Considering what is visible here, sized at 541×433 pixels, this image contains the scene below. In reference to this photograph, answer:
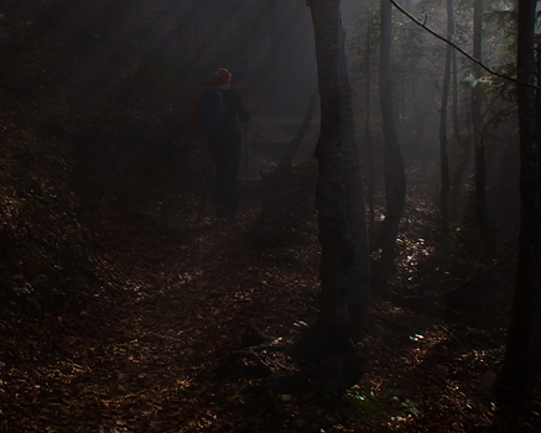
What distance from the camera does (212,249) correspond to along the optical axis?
1096 cm

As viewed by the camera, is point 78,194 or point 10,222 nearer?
point 10,222

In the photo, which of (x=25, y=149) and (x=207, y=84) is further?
(x=207, y=84)

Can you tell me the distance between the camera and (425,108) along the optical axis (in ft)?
103

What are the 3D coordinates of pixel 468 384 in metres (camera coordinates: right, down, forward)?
(2.53, 2.11, 7.82)

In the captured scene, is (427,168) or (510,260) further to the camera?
(427,168)

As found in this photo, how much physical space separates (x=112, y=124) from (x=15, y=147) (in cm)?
391

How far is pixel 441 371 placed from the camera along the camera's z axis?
26.2 feet

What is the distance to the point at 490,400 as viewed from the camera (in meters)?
7.20

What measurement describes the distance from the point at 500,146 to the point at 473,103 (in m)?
8.81

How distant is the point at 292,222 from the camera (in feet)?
38.4

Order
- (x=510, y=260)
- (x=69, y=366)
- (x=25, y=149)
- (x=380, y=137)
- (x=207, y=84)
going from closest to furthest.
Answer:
(x=69, y=366) < (x=25, y=149) < (x=510, y=260) < (x=207, y=84) < (x=380, y=137)

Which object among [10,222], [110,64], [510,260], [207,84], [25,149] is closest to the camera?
[10,222]

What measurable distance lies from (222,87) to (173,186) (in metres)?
3.02

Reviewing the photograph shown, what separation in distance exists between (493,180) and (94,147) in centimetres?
1441

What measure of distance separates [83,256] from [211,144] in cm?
446

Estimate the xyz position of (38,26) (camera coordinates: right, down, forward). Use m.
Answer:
(-6.04, -4.99, 15.62)

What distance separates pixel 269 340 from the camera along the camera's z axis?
21.8 feet

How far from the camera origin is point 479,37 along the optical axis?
14.1 meters

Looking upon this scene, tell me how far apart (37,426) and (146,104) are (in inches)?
471

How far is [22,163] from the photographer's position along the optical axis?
9.64 m

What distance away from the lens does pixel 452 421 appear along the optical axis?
21.5 ft

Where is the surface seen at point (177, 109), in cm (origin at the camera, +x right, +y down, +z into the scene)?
(-263, -308, 1709)
